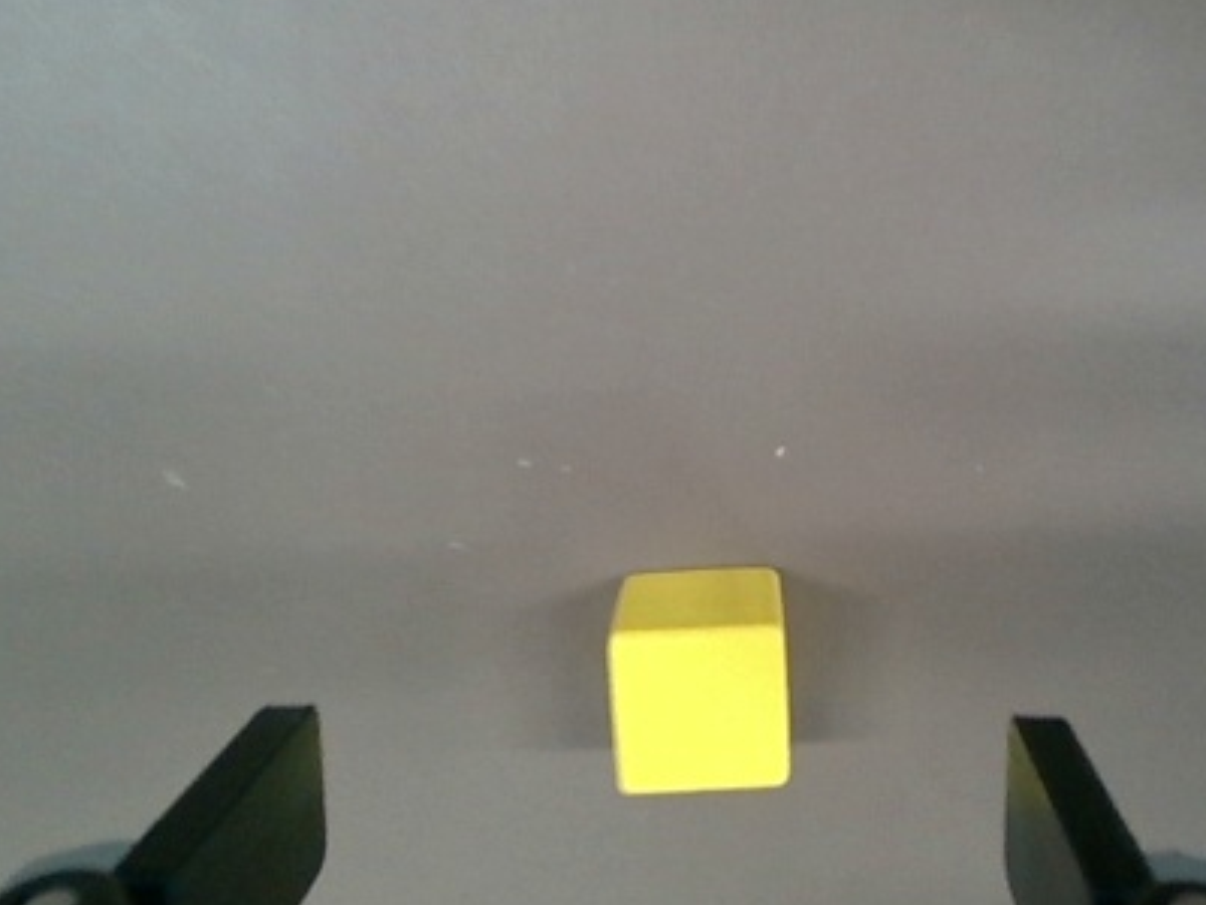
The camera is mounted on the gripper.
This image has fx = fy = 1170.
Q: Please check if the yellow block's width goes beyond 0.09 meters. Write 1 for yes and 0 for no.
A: 0
